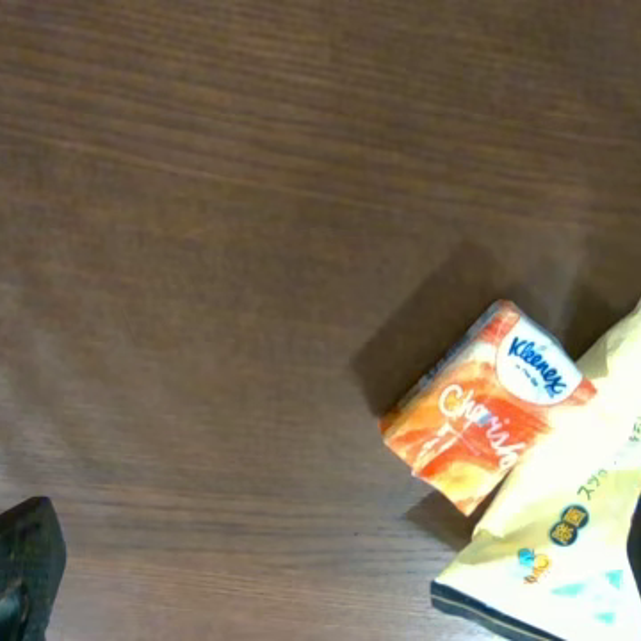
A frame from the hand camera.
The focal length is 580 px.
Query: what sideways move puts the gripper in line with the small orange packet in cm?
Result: My estimate is 4.5 cm right.
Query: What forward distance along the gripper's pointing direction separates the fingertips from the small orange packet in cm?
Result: 11.6 cm in the pointing direction.
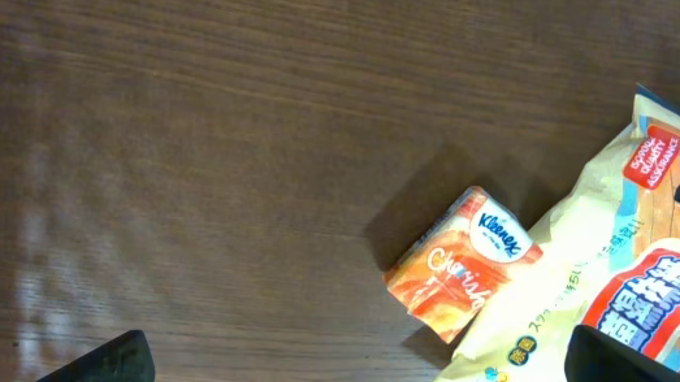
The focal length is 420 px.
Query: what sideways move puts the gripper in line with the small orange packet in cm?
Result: My estimate is 4.7 cm right.
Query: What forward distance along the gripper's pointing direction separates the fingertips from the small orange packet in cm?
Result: 11.6 cm in the pointing direction.
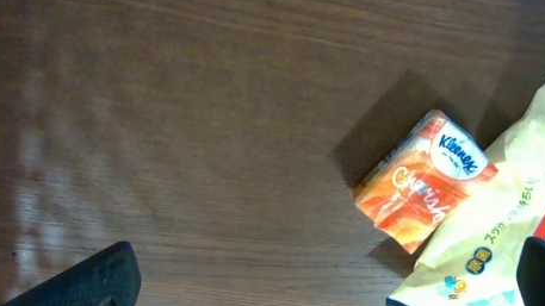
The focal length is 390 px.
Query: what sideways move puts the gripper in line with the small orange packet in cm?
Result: My estimate is 4.6 cm right.
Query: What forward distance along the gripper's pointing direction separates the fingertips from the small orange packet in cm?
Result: 11.6 cm in the pointing direction.
